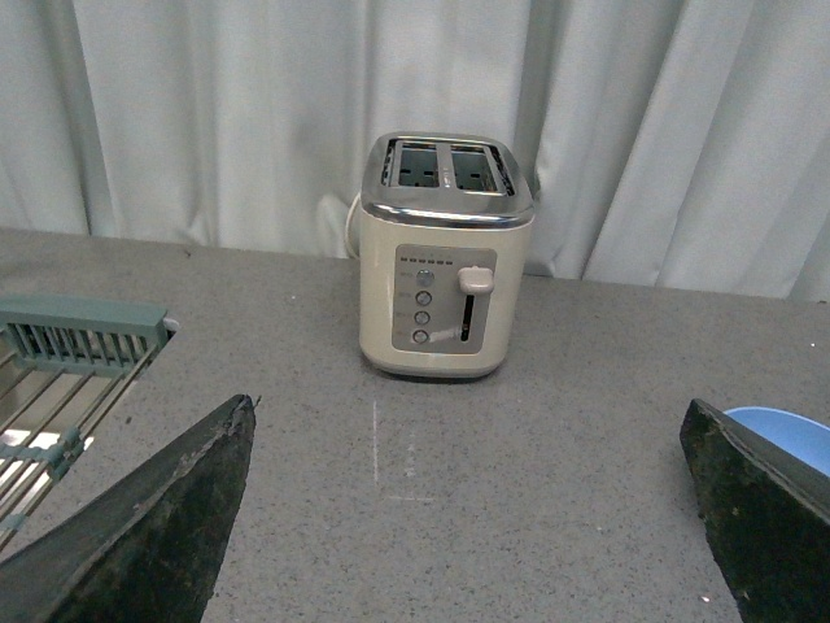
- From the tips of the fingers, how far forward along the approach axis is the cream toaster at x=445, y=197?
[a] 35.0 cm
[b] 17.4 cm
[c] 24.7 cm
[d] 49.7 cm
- a
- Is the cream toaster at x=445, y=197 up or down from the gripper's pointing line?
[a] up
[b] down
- b
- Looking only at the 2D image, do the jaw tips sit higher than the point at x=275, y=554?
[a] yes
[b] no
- a
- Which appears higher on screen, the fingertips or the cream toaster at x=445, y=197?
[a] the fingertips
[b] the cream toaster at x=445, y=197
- b
